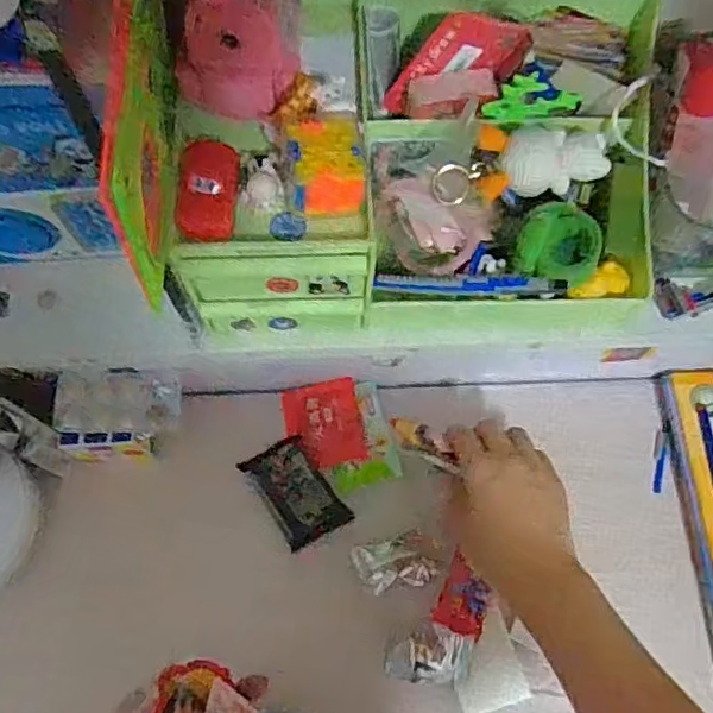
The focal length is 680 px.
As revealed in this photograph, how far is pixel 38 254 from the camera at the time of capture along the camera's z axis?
44.3 centimetres

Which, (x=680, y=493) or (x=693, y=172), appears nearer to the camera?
(x=693, y=172)

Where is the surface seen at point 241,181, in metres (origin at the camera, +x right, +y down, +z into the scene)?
(-0.060, -0.091, 0.362)

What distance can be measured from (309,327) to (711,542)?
0.349 metres

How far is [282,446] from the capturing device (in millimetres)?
541

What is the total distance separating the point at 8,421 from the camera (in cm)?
47.7

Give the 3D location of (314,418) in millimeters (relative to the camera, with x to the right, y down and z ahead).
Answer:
(-34, 51, 550)

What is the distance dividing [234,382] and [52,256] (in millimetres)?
159

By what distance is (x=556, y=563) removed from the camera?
40.0 cm

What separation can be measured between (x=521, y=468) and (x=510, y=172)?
0.189 meters

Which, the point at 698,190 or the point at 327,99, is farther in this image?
the point at 698,190

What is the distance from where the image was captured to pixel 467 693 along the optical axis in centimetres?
48.3

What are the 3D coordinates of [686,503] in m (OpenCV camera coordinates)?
(0.261, 0.116, 0.530)

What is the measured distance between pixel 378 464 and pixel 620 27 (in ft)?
1.127

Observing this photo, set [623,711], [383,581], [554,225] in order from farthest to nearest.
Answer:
[383,581] → [554,225] → [623,711]

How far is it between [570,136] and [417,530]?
30.0cm

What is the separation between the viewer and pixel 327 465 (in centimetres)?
54.4

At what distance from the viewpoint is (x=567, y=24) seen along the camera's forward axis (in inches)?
16.92

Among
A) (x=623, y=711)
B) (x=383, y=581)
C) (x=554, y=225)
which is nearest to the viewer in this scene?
(x=623, y=711)

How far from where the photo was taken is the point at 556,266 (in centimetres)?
42.0

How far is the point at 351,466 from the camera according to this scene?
540mm

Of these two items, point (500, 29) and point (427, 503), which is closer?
point (500, 29)

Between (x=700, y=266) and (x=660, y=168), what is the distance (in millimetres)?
82
